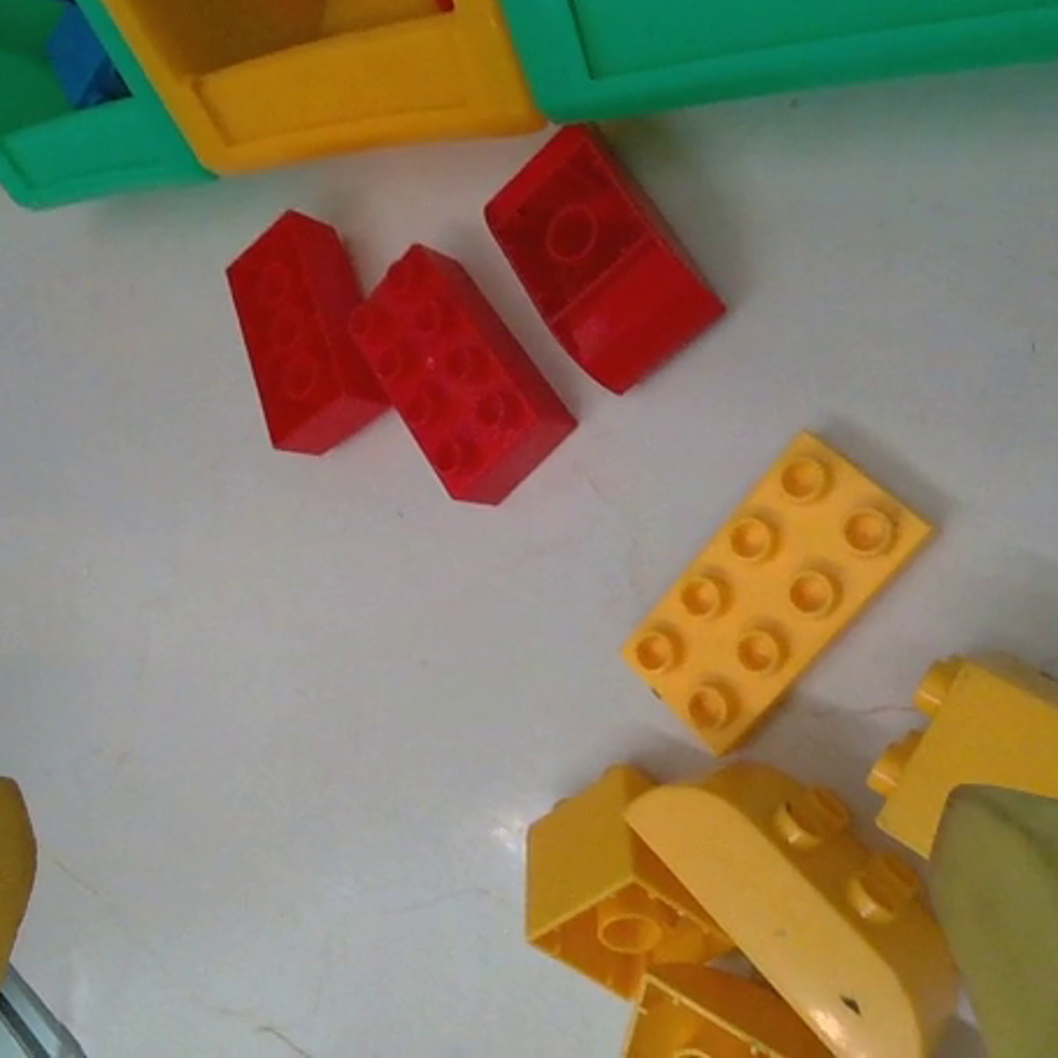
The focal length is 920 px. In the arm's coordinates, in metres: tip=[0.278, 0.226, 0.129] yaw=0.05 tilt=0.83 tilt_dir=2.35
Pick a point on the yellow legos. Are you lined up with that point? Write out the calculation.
Yellow legos: pixel (777, 589)
Where the gripper would land if lowered vertically: (816, 720)
Error right in the image ~ -0.005 m
Error up in the image ~ 0.027 m
Image right, in the arm's axes = (cos(yaw), sin(yaw)) = (cos(0.05), sin(0.05)) = (0.999, 0.050)
Image up, in the arm's axes = (-sin(yaw), cos(yaw)) = (-0.050, 0.999)
Move = error right * image right + error up * image up = -0.005 * (0.999, 0.050) + 0.027 * (-0.050, 0.999) = (-0.006, 0.027) m
Goal = tip + move = (0.278, 0.226) + (-0.006, 0.027) = (0.272, 0.253) m
Length of the move = sqrt((-0.006)**2 + 0.027**2) = 0.028 m
Lined up (within 0.02 m)? 0.028 >= 0.02, so no
